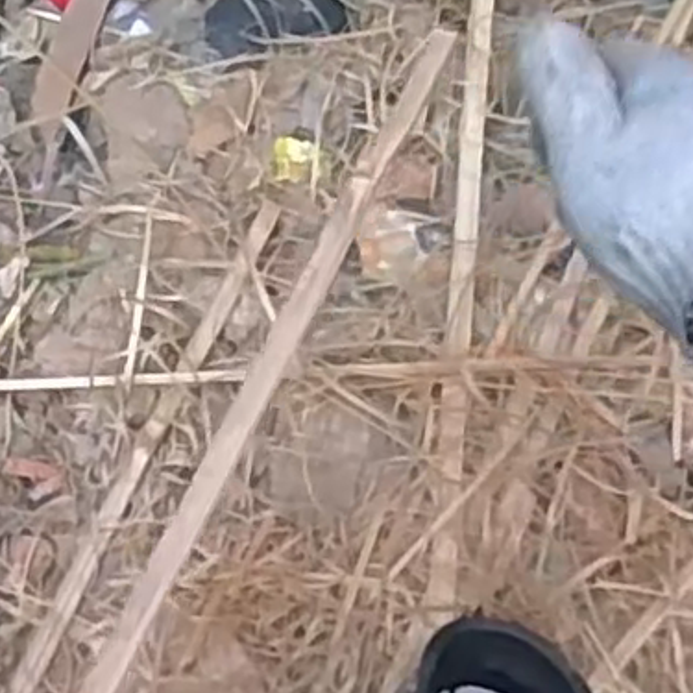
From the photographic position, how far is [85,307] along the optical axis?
869mm

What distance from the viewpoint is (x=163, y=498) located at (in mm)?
815

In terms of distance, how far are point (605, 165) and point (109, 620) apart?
0.501 meters

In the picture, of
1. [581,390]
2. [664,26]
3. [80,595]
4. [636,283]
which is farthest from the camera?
[664,26]

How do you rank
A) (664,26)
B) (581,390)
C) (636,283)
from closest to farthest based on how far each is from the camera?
(636,283), (581,390), (664,26)

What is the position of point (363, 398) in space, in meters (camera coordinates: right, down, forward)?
(0.012, 0.037, 0.838)

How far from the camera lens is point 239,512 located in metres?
0.822

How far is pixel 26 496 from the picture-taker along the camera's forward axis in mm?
819

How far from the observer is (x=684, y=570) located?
0.825 meters

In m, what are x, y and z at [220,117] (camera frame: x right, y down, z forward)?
(-0.104, -0.189, 0.944)

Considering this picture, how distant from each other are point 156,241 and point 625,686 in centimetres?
45.1

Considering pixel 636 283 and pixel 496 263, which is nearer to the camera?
pixel 636 283

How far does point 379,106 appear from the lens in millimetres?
931

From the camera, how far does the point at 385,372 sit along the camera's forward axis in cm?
84.3

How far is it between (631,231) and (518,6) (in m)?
0.659

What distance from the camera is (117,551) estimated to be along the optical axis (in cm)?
80.3

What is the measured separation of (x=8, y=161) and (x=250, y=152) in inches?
7.97

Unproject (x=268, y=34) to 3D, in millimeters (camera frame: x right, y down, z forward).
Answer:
(-64, -261, 953)

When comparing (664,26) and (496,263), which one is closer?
(496,263)

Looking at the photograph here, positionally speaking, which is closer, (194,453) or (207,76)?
(194,453)

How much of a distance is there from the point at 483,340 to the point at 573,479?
121mm

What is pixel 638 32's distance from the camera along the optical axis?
1.002m

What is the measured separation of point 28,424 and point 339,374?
0.759 feet
